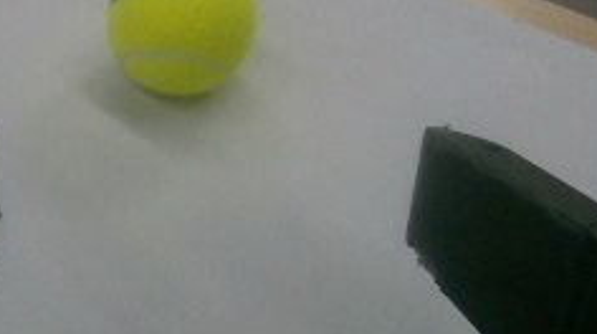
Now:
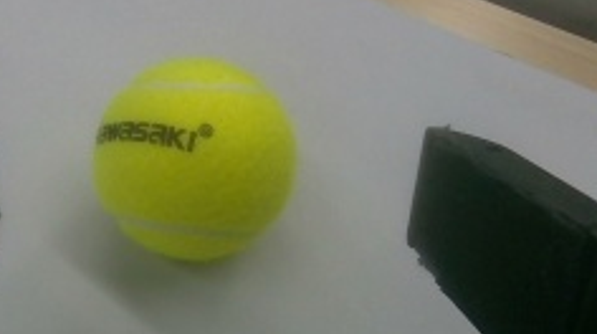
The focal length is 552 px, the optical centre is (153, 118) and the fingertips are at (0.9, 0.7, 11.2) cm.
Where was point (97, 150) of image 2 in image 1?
[111, 7]
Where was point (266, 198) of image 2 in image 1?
[231, 35]
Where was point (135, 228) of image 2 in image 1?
[136, 63]
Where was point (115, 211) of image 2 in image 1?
[122, 49]
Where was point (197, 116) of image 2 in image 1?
out of view
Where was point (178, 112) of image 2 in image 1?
out of view
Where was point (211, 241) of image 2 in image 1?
[191, 68]
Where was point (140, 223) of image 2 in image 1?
[140, 55]
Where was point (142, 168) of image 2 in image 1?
[144, 9]
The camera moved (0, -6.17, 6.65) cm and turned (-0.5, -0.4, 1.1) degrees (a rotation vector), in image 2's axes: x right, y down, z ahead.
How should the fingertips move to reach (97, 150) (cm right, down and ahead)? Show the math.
Match in image 1: (111, 7)
Lens distortion: small
Corrected for the turn = (111, 7) rotated by (0.5, 0.4, -1.1) degrees = (113, 3)
Parallax in y = 3 - 150 = -147 px
Pixels from centre = 3 - 118 = -115 px
Depth = (focal length * move down - pixels from centre * move ahead) / parallax = (552 * (-6.17) - (-115) * 6.65) / (-147) = (-3405.84 - (-764.75)) / (-147) = -2641.09 / (-147) = 18.0 cm
Right of the camera = (x - centre x) * depth / focal length = (97 - 153) * 18.0 / 552 = -1.8 cm
Down from the camera = (y - centre y) * depth / focal length = (150 - 118) * 18.0 / 552 = 1.0 cm
From the fingertips = (right, down, depth) - fingertips = (-1.8, 1.0, 18.0) - (0.9, 0.7, 11.2) = (-2.7, 0.3, 6.8) cm
Between the fingers? no
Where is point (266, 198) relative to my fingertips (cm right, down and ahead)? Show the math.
Match in image 1: (231, 35)
Lens distortion: small
Corrected for the turn = (231, 35) rotated by (0.5, 0.4, -1.1) degrees = (233, 28)
Parallax in y = 28 - 198 = -170 px
Pixels from centre = 28 - 118 = -90 px
Depth = (focal length * move down - pixels from centre * move ahead) / parallax = (552 * (-6.17) - (-90) * 6.65) / (-170) = (-3405.84 - (-598.5)) / (-170) = -2807.34 / (-170) = 16.5 cm
Right of the camera = (x - centre x) * depth / focal length = (266 - 153) * 16.5 / 552 = 3.4 cm
Down from the camera = (y - centre y) * depth / focal length = (198 - 118) * 16.5 / 552 = 2.4 cm
From the fingertips = (right, down, depth) - fingertips = (3.4, 2.4, 16.5) - (0.9, 0.7, 11.2) = (2.5, 1.7, 5.3) cm
Between the fingers? no
